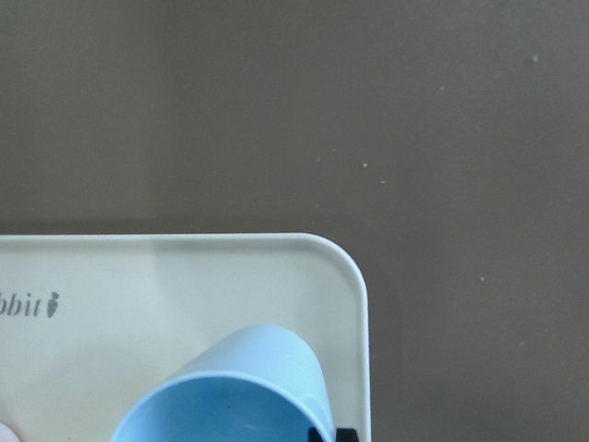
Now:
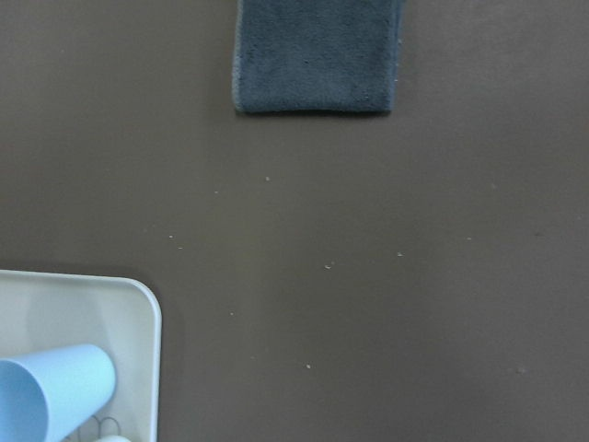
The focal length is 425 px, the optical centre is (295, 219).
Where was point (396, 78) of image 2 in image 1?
out of view
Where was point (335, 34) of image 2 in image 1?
out of view
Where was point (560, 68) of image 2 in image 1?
out of view
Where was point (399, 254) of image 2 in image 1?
out of view
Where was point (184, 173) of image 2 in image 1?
[382, 61]
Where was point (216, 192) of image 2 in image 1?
[442, 88]
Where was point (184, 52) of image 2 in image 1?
out of view
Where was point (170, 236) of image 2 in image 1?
[363, 164]
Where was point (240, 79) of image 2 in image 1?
out of view
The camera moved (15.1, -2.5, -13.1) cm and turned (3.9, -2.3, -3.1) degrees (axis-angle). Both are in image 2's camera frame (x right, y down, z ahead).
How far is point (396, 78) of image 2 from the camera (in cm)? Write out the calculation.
Same point in image 1: out of view, so can't triangulate
Depth ≈ 31.6 cm
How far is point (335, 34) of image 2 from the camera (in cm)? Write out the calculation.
Same point in image 1: out of view, so can't triangulate
Depth ≈ 31.8 cm
